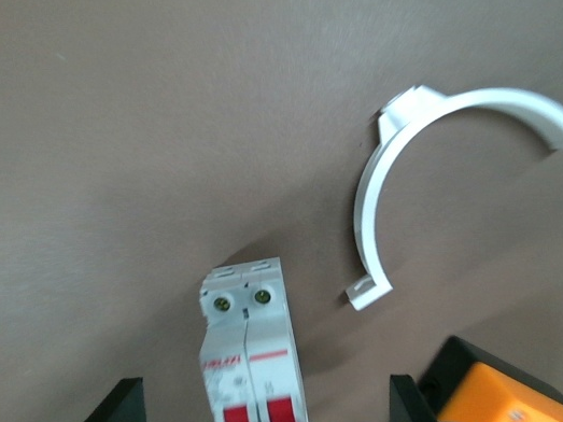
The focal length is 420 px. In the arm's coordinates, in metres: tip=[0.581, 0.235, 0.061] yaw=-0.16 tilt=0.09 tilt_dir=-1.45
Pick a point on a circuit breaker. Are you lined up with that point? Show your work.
Circuit breaker: at (251, 355)
Spot straight below the gripper: (266, 383)
Error right in the picture ≈ -0.005 m
Error up in the picture ≈ 0.012 m
Picture right, in the arm's axes = (cos(yaw), sin(yaw)) = (cos(-0.16), sin(-0.16)) = (0.987, -0.159)
Picture up, in the arm's axes = (-sin(yaw), cos(yaw)) = (0.159, 0.987)
Move = error right × picture right + error up × picture up = -0.005 × (0.987, -0.159) + 0.012 × (0.159, 0.987) = (-0.003, 0.013) m
Goal = tip + move = (0.581, 0.235) + (-0.003, 0.013) = (0.578, 0.248) m
Length of the move = √((-0.003)² + 0.013²) = 0.013 m
Lined up (within 0.02 m)? 0.013 < 0.02, so yes
